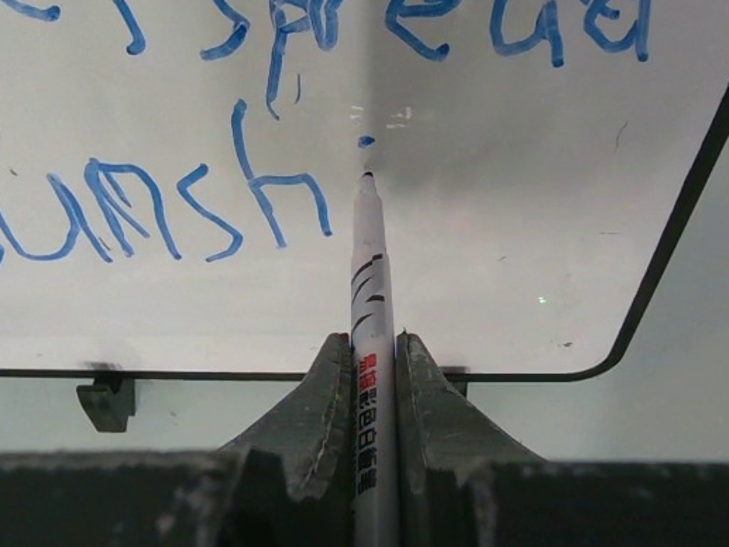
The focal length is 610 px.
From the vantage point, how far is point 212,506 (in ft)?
0.11

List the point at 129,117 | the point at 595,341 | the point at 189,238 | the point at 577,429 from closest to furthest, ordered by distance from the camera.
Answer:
the point at 129,117 < the point at 189,238 < the point at 595,341 < the point at 577,429

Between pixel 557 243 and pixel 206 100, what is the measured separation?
12.0cm

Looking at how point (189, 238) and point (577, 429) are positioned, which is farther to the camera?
point (577, 429)

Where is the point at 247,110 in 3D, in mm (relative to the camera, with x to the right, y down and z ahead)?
(-32, -45, 169)

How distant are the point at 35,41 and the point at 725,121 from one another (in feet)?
0.60

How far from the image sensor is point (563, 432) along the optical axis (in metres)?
0.28

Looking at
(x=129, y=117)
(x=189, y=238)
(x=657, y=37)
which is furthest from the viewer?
(x=189, y=238)

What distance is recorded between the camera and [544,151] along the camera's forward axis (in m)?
0.18

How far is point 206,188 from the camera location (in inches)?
7.48

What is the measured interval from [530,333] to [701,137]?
0.326ft

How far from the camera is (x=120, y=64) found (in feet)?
0.52

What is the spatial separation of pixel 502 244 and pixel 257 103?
3.64 inches

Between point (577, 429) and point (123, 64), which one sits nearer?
point (123, 64)

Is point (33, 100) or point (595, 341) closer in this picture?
point (33, 100)

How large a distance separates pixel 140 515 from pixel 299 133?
0.498 ft

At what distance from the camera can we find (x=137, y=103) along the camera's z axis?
168mm

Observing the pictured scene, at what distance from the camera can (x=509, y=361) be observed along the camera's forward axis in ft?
0.83

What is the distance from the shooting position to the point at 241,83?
6.41 inches

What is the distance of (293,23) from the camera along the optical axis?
0.15 m

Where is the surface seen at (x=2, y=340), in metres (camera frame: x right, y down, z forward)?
(-0.150, 0.028, 0.253)

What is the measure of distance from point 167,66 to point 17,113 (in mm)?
48

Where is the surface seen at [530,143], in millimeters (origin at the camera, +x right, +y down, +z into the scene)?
(48, -38, 174)
